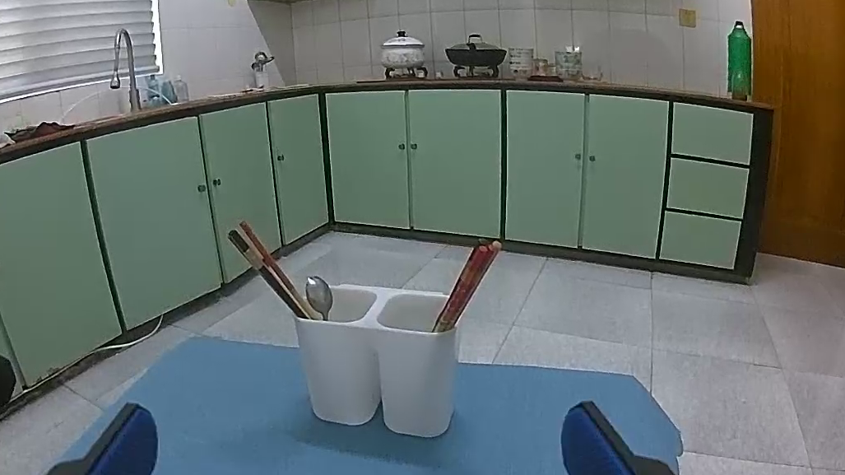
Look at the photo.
- the white two-compartment utensil holder @ <379, 347> measured width (centimeters): 14.1
- the plain wooden chopstick @ <310, 314> depth value (centimeters): 45.4
- the white two-compartment utensil holder @ <379, 347> depth (centimeters): 43.1
